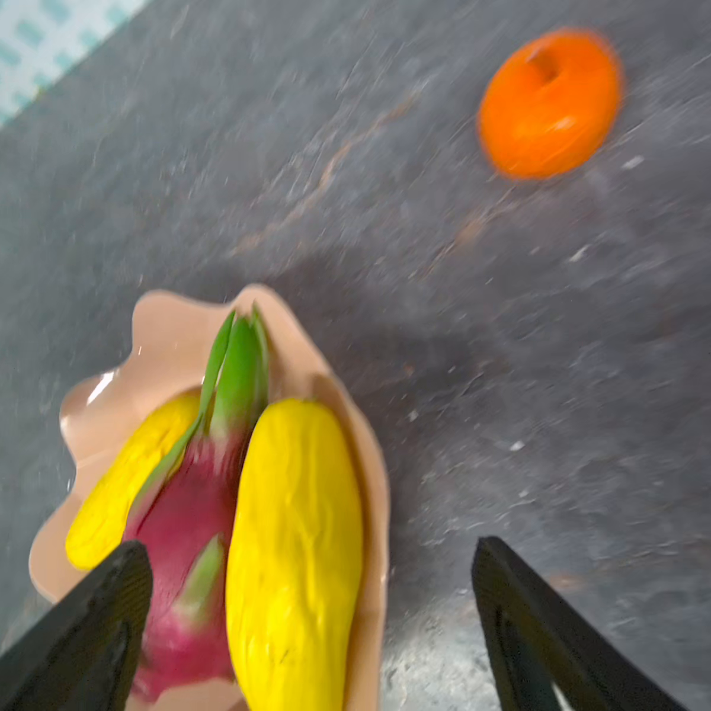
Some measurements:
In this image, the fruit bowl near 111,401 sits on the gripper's left.
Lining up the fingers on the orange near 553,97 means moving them 4.5 inches to the right and 3.9 inches up.
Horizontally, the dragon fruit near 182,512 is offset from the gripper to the left.
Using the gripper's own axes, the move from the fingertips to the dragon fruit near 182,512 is 2.4 inches to the left, 2.7 inches down and 2.9 inches forward.
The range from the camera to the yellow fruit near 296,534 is 6.0 inches.
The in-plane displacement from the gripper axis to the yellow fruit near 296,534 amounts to 0.2 inches to the left and 1.7 inches down.
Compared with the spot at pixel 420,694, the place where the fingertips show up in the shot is higher.
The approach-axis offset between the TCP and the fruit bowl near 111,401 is 7.1 inches.
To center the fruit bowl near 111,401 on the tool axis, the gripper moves 5.7 inches to the left and 3.2 inches down.
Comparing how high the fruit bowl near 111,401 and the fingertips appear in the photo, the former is higher.
